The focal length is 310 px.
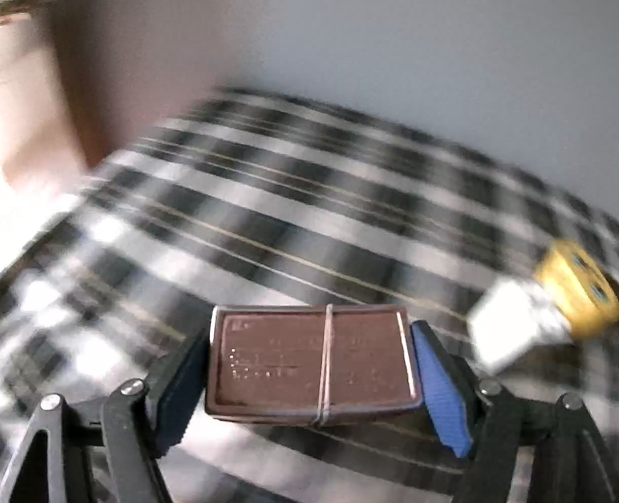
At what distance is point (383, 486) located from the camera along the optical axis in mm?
98

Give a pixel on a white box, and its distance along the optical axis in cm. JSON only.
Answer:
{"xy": [511, 329], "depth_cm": 11.8}

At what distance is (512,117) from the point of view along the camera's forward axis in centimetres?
24.8

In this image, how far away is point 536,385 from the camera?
12.5 cm

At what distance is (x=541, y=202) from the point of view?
0.24 m

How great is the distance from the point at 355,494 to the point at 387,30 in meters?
0.36

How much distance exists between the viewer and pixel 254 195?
0.21 m

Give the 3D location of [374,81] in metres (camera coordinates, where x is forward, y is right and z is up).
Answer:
(0.289, 0.069, 0.180)

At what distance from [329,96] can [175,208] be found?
0.734 feet

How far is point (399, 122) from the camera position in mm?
310

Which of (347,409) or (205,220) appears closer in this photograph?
(347,409)

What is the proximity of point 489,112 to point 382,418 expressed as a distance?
305 millimetres

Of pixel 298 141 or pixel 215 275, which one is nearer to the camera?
pixel 215 275

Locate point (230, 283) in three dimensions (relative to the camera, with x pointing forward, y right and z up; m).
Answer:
(0.162, -0.042, -0.017)

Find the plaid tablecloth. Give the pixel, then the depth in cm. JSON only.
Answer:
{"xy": [270, 222], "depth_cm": 19.4}

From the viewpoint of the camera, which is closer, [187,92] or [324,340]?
[324,340]

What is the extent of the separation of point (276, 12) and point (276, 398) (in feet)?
1.18

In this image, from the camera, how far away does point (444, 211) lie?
0.21 meters

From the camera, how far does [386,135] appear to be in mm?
287

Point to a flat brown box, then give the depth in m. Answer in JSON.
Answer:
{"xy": [311, 367], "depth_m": 0.098}
